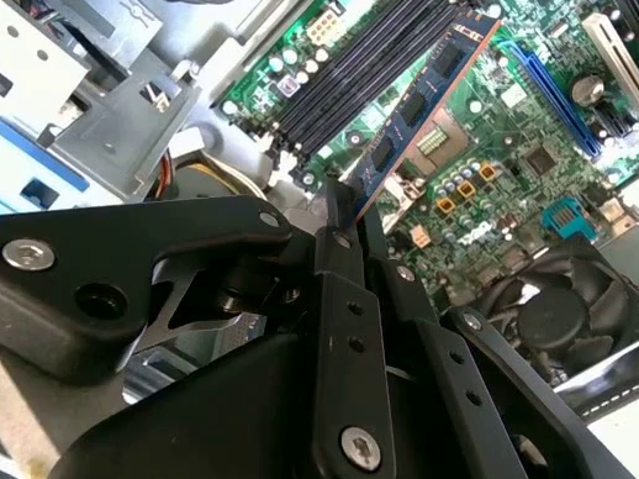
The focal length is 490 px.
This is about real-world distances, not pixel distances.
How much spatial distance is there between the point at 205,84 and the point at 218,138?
3.9cm

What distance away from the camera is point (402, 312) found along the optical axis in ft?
0.349

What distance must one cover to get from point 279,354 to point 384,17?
253mm

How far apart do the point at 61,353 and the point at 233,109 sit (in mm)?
268

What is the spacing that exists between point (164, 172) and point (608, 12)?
28.3cm

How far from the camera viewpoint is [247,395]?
0.237ft

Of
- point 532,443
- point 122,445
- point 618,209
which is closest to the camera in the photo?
point 122,445

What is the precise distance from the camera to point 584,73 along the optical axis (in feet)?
1.001

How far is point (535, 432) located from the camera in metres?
0.094

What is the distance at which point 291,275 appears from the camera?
110mm

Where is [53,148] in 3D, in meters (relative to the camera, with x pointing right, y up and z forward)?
(-0.096, 0.033, 0.175)

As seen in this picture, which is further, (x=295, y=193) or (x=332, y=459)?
(x=295, y=193)

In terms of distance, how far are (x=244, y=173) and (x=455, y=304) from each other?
186mm

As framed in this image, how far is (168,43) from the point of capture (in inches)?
11.91

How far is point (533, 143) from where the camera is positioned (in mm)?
332

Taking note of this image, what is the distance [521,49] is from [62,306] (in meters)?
0.307

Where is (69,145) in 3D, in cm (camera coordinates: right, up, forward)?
(-9.4, 3.6, 18.3)

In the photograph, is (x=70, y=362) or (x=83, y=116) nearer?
(x=70, y=362)

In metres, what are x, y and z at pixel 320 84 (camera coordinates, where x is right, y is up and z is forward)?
(0.000, 0.096, 0.301)

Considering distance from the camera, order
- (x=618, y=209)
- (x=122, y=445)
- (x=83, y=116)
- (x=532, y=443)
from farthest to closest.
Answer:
1. (x=618, y=209)
2. (x=83, y=116)
3. (x=532, y=443)
4. (x=122, y=445)

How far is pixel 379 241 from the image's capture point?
136mm

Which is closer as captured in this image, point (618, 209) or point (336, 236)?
point (336, 236)

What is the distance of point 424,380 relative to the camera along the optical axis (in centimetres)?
8.7
